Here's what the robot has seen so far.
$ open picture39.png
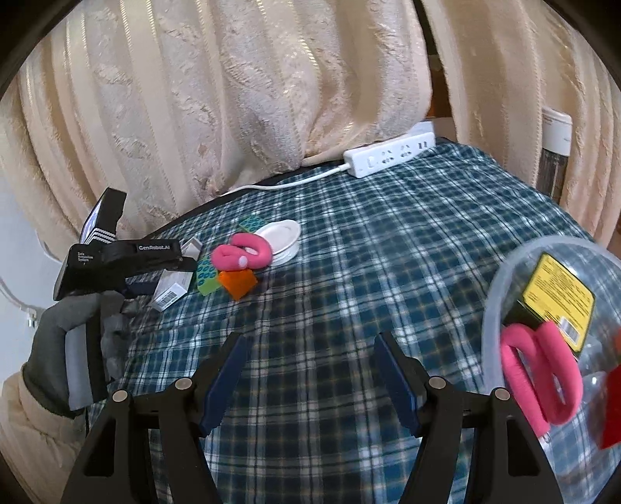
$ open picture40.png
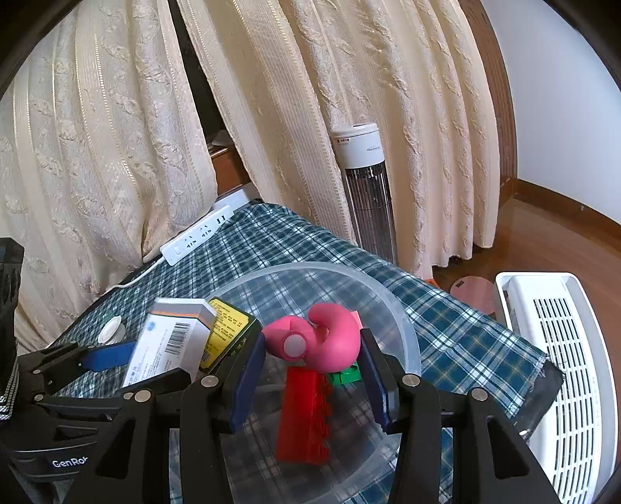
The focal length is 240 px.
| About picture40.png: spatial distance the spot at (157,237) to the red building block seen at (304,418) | 541 mm. |
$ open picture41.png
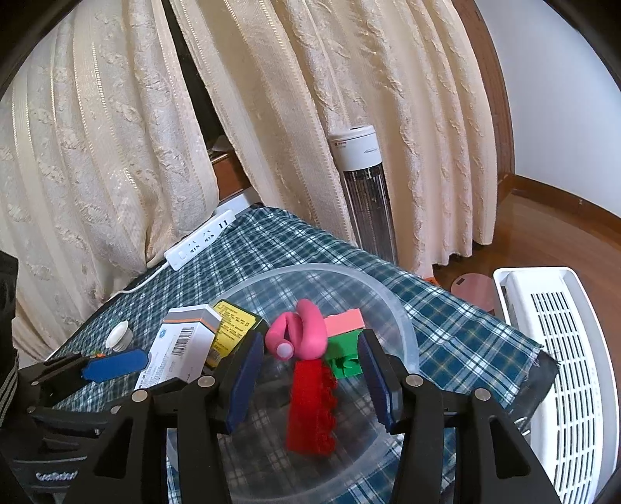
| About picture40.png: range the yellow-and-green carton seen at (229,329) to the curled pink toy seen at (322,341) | 104 mm. |
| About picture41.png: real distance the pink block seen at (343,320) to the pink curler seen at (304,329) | 30 mm. |
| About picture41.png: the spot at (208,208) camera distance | 471 mm. |
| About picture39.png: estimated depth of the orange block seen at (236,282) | 232 mm. |
